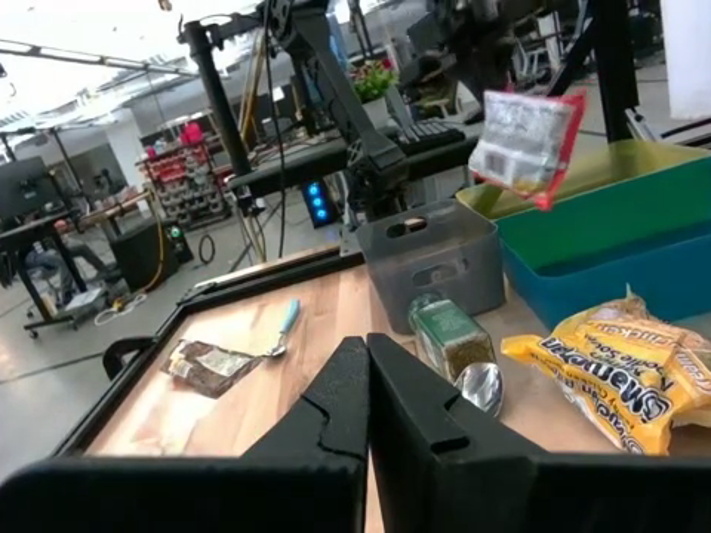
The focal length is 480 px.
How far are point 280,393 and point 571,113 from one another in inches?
14.18

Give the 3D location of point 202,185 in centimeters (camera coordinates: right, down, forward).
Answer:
(-170.0, -89.2, 518.7)

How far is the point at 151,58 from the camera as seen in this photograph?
471.6 cm

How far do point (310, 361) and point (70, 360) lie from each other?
11.238ft

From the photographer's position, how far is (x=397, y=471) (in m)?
0.075

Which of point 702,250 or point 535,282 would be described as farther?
point 535,282

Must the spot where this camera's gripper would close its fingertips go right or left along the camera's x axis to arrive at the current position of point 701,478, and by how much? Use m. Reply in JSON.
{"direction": "right", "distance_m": 0.024}

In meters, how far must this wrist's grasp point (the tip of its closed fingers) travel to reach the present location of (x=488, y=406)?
0.274

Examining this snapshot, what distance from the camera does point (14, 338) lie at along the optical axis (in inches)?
163.81

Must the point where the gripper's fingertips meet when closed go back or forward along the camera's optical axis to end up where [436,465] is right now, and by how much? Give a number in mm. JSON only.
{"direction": "back", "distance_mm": 51}

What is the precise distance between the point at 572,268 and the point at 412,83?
0.282 metres

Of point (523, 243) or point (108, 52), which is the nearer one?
point (523, 243)

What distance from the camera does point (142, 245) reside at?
426.3 cm

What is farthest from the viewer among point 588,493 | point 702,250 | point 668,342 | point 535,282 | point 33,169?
point 33,169

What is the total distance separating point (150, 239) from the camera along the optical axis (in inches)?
170.20

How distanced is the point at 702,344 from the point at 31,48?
5352 millimetres

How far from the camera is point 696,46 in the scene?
3.655 metres

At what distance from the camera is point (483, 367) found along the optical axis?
37.4cm

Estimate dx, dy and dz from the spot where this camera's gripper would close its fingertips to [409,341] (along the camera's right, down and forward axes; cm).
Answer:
(5.3, 5.8, 39.4)

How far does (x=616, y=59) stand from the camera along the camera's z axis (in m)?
0.679

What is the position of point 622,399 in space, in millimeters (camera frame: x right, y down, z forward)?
(151, 75, 282)

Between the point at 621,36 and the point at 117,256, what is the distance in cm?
420.6

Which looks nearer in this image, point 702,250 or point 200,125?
point 702,250

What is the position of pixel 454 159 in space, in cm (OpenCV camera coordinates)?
(23.5, -26.0, 118.3)

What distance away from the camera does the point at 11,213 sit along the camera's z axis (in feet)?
10.960

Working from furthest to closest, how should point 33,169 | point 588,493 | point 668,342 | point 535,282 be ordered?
1. point 33,169
2. point 535,282
3. point 668,342
4. point 588,493

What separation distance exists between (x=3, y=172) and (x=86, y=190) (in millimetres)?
1424
